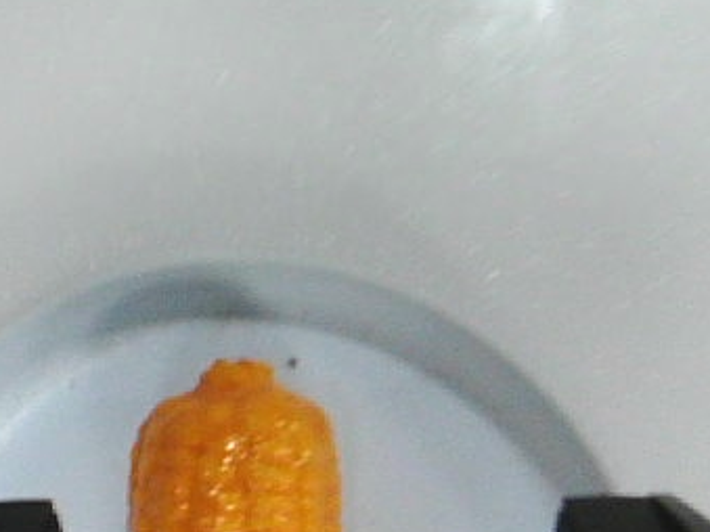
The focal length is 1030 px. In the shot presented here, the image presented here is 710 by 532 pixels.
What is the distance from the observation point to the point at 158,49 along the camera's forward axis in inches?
9.73

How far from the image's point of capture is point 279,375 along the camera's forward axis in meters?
0.236

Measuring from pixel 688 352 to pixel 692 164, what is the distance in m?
0.044

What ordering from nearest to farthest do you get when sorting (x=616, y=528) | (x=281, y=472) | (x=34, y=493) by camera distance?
1. (x=616, y=528)
2. (x=281, y=472)
3. (x=34, y=493)

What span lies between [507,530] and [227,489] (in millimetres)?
75

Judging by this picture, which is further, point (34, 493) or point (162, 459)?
point (34, 493)

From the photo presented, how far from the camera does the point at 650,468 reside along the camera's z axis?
0.779 feet

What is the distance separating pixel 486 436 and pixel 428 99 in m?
0.080

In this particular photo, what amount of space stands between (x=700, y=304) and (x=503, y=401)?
0.051 metres

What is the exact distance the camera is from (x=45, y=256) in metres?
0.241

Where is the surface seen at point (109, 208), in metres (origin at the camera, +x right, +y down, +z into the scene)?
(-0.058, -0.014, 0.242)

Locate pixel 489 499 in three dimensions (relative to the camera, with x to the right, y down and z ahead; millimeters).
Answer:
(30, 53, 234)

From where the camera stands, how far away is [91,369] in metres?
0.235

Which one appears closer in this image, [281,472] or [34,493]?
[281,472]

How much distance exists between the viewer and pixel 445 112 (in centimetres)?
24.6

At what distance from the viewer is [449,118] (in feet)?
0.807

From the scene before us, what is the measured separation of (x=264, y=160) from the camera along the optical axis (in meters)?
0.244

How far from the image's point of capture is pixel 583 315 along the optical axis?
241 millimetres

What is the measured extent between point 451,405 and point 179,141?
0.292 ft

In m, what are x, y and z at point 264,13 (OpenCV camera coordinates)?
(-0.022, -0.060, 0.249)

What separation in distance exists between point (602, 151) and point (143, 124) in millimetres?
108

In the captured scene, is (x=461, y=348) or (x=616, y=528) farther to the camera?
(x=461, y=348)

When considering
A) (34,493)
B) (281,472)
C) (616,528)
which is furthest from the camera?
(34,493)
